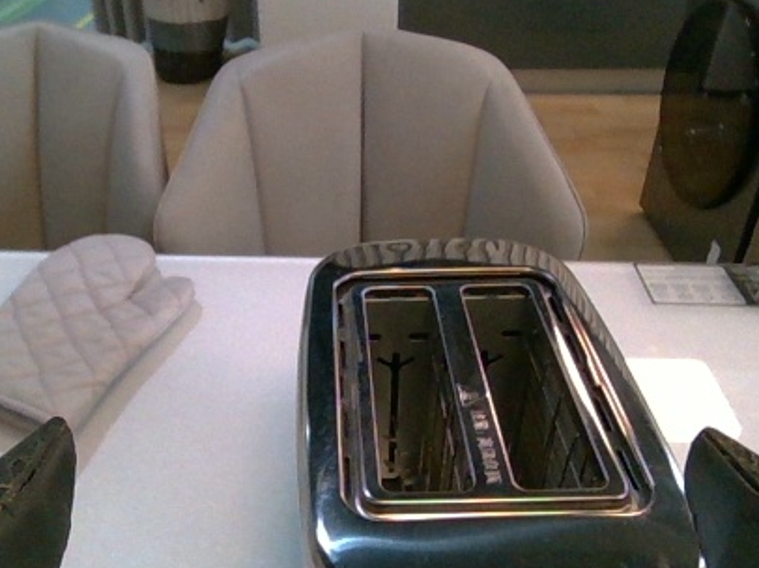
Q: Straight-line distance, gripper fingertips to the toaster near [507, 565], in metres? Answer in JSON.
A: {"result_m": 0.188}
